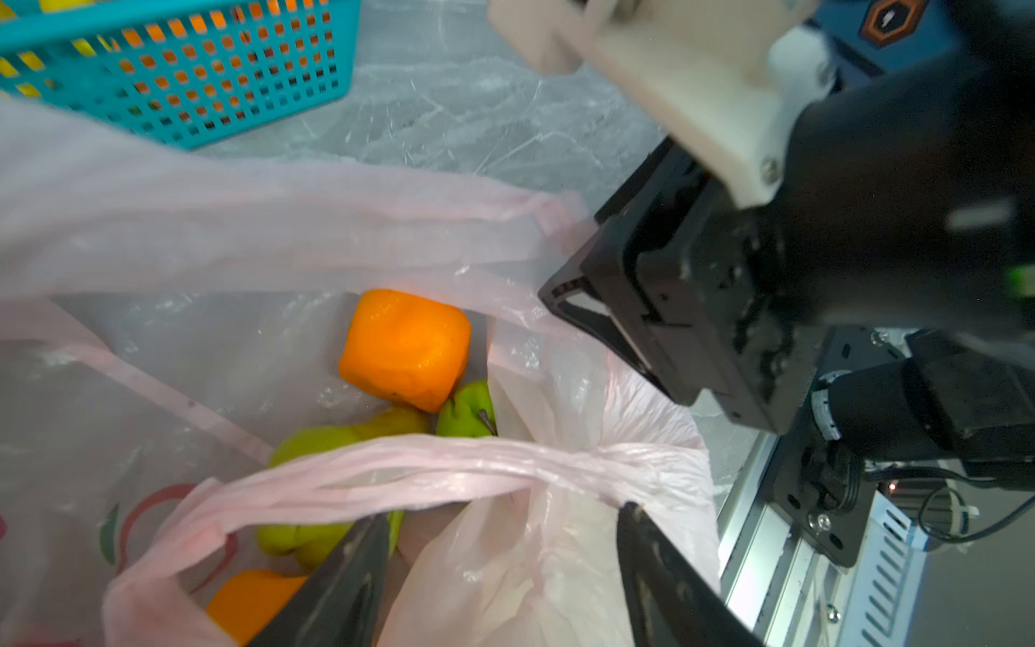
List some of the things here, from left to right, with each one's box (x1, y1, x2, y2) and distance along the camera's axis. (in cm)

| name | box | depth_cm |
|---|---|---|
| blue plastic basket | [0, 0, 360, 148] | 22.5 |
| orange block-shaped fruit | [339, 290, 471, 412] | 18.2 |
| green pear | [436, 380, 496, 438] | 18.8 |

